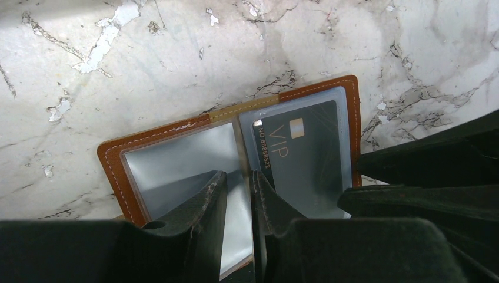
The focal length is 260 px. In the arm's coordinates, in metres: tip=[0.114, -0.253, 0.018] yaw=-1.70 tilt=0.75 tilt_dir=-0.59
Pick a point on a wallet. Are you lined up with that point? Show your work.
Wallet: at (286, 135)
Going straight down, the gripper lands at: (235, 172)
Gap right in the picture ~ 0.030 m
Gap up in the picture ~ 0.022 m
Picture right, in the arm's axes = (cos(yaw), sin(yaw)) = (cos(-1.70), sin(-1.70)) = (-0.129, -0.992)
Picture up, in the arm's axes = (-sin(yaw), cos(yaw)) = (0.992, -0.129)
Move = gap right * picture right + gap up * picture up = 0.030 * (-0.129, -0.992) + 0.022 * (0.992, -0.129) = (0.018, -0.033) m
New position = tip + move = (0.114, -0.253) + (0.018, -0.033) = (0.132, -0.286) m
Distance to move = sqrt(0.018**2 + (-0.033)**2) = 0.038 m
Lined up (within 0.02 m)? 0.038 >= 0.02, so no
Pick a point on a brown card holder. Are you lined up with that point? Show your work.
Brown card holder: at (111, 150)
Going straight down, the gripper lands at: (235, 172)
Gap right in the picture ~ -0.065 m
Gap up in the picture ~ 0.020 m
Picture right, in the arm's axes = (cos(yaw), sin(yaw)) = (cos(-1.70), sin(-1.70)) = (-0.129, -0.992)
Picture up, in the arm's axes = (-sin(yaw), cos(yaw)) = (0.992, -0.129)
Move = gap right * picture right + gap up * picture up = -0.065 * (-0.129, -0.992) + 0.020 * (0.992, -0.129) = (0.028, 0.062) m
New position = tip + move = (0.114, -0.253) + (0.028, 0.062) = (0.142, -0.191) m
Distance to move = sqrt(0.028**2 + 0.062**2) = 0.068 m
Lined up (within 0.02 m)? 0.068 >= 0.02, so no
